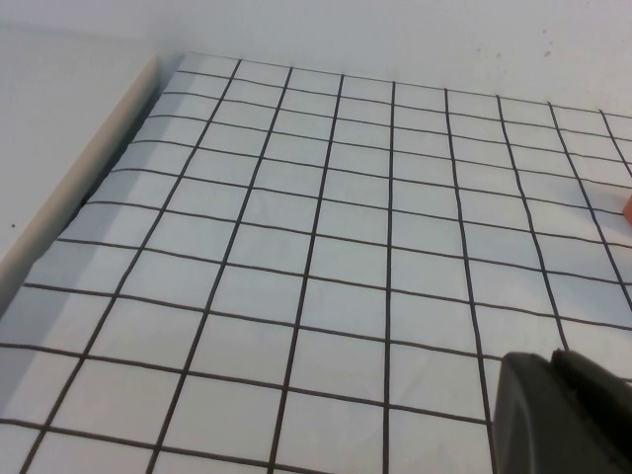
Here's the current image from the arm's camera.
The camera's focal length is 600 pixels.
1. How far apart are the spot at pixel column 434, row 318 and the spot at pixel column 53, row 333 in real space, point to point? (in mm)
195 millimeters
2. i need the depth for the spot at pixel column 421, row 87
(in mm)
560 millimeters
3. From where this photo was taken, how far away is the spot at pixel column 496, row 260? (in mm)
376 millimeters
